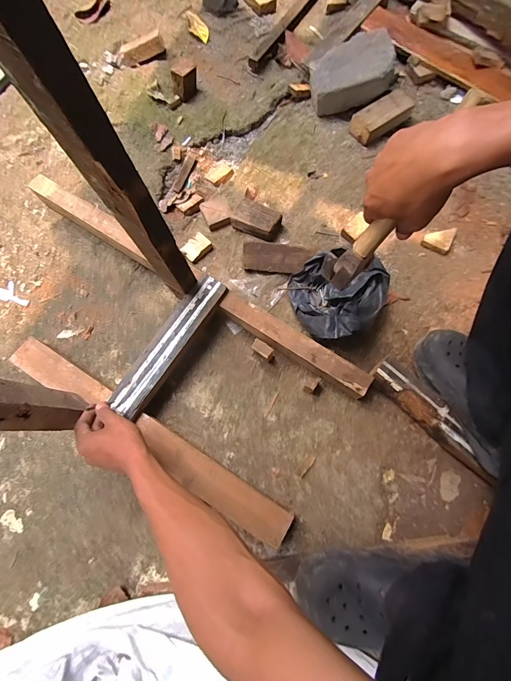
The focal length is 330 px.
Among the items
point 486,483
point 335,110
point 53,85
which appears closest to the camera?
point 53,85

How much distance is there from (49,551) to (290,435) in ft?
1.461

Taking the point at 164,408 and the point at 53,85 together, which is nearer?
the point at 53,85

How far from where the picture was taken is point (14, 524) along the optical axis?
0.553 m

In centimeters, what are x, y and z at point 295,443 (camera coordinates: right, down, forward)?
(7.2, 18.6, 58.6)

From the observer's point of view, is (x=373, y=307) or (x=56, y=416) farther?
(x=373, y=307)

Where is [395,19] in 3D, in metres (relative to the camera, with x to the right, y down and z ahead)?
(0.362, -0.829, 0.842)

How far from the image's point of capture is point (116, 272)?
0.689 metres

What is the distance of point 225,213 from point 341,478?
0.572m

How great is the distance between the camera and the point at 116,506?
560mm

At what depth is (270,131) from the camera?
31.84 inches

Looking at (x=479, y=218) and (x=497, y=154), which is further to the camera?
(x=479, y=218)

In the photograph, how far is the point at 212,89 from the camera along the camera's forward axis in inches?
33.54

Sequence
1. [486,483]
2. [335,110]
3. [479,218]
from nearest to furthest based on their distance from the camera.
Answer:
1. [486,483]
2. [479,218]
3. [335,110]

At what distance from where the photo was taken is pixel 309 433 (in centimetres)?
59.5

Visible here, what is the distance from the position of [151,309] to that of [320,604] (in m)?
0.565

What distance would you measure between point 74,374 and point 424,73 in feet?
3.558

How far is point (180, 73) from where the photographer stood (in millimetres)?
788

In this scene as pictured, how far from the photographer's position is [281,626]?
0.244 m

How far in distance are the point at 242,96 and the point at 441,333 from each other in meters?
0.766

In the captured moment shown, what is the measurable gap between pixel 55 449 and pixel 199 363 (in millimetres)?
297

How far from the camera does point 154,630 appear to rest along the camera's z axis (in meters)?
0.478

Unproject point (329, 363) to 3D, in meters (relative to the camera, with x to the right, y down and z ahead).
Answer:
(0.129, 0.041, 0.571)
